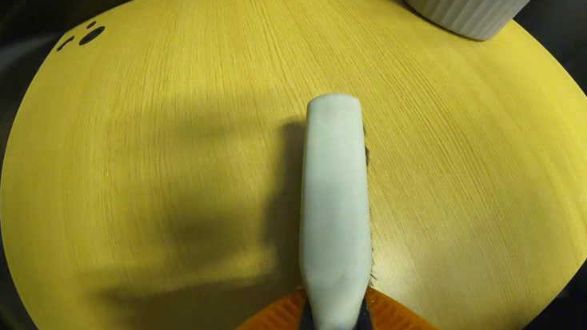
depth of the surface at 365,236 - 11.7 cm.
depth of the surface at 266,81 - 22.2 cm.
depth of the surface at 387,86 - 22.1 cm.
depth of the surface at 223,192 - 18.0 cm.
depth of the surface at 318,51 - 24.1 cm.
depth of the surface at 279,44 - 24.6 cm.
